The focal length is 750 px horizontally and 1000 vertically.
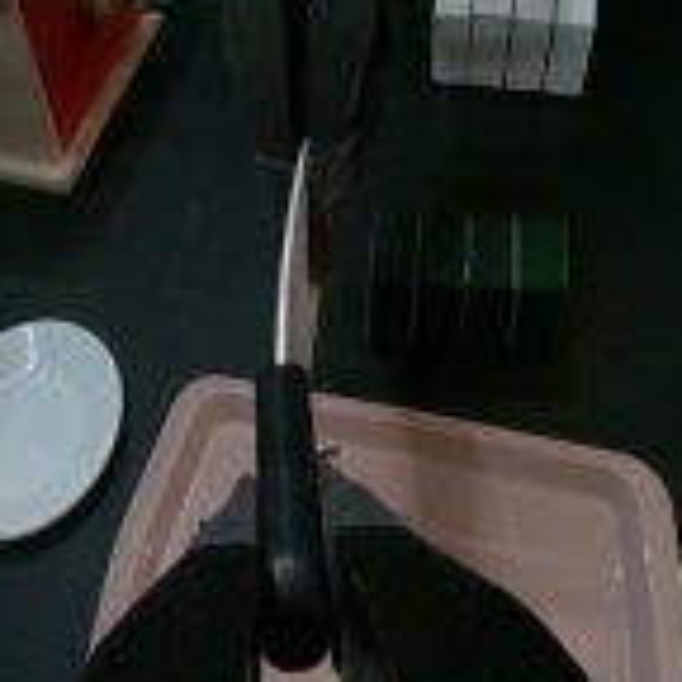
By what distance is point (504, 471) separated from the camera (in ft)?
1.047

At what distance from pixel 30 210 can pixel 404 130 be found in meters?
0.220

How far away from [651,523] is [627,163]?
0.172 m

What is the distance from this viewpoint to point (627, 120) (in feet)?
1.410

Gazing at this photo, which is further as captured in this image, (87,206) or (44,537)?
(87,206)

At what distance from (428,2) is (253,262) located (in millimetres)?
199

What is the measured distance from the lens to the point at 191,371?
35.8 cm

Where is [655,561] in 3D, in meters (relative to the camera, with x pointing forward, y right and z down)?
(0.289, 0.118, 0.063)

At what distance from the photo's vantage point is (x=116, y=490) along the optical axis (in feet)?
1.067

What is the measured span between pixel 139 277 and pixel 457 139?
0.185m

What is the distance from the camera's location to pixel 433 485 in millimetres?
320

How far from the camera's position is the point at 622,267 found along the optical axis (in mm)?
377

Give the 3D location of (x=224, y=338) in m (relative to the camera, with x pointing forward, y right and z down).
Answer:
(0.367, -0.058, -0.001)

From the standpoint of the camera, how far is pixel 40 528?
1.017 feet

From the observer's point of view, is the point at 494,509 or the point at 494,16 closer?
the point at 494,509

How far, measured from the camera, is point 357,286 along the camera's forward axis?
38.0 cm

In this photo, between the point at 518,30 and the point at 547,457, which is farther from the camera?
the point at 518,30

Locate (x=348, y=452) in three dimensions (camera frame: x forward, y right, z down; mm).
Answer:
(330, 3, 37)

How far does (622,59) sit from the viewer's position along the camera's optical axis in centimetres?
45.7

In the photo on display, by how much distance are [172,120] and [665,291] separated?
283mm

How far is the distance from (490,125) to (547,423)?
155 mm
